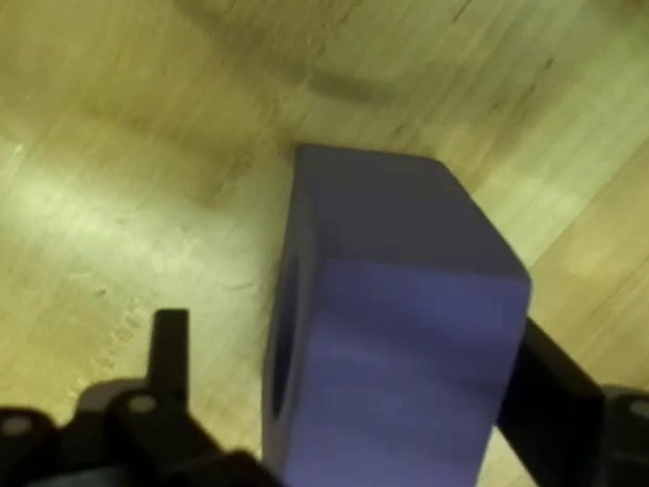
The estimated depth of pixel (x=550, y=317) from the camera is 225 millimetres.
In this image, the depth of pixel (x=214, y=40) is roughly 190 millimetres.
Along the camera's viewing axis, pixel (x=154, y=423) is 112 millimetres out.
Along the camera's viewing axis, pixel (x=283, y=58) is 193 millimetres out.
